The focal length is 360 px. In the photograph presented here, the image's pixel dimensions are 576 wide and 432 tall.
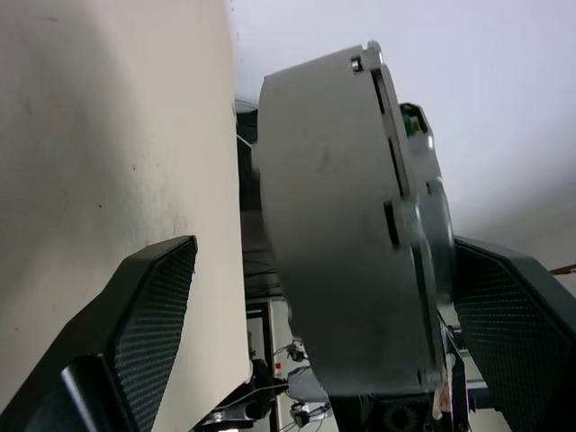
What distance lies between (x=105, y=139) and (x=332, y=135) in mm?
126

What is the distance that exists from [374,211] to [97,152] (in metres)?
0.131

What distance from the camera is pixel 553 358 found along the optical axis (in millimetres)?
60

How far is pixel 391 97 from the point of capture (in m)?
0.083

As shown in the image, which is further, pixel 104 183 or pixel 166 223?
pixel 166 223

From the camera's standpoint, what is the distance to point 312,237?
77 millimetres

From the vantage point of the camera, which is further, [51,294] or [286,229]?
[51,294]

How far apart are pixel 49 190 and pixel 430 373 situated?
128 mm

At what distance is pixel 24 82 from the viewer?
0.113 metres

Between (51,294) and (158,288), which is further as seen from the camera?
(51,294)

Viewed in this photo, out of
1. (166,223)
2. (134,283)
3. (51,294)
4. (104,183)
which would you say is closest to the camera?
(134,283)

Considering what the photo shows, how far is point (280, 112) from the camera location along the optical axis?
0.087 metres

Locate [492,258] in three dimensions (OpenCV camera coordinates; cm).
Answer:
(4.3, 0.9, 7.4)

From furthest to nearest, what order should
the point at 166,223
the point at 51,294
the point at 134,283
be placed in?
the point at 166,223 > the point at 51,294 > the point at 134,283

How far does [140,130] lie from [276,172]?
15.7 cm

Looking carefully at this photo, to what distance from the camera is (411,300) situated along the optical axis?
0.078m

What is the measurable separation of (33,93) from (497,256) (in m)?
0.145

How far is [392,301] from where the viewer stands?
0.257 feet

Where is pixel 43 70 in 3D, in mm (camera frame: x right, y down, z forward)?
(-86, -52, 124)

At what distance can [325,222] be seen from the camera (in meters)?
0.077

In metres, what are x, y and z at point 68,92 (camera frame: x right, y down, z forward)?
(-0.086, -0.049, 0.138)

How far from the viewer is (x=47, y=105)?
0.123m
